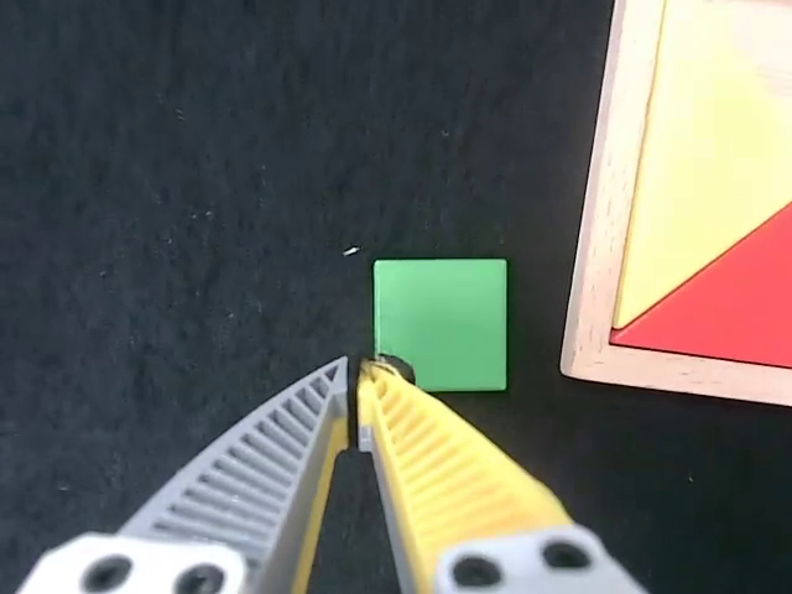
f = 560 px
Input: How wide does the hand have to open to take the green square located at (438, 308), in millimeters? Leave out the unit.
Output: 35
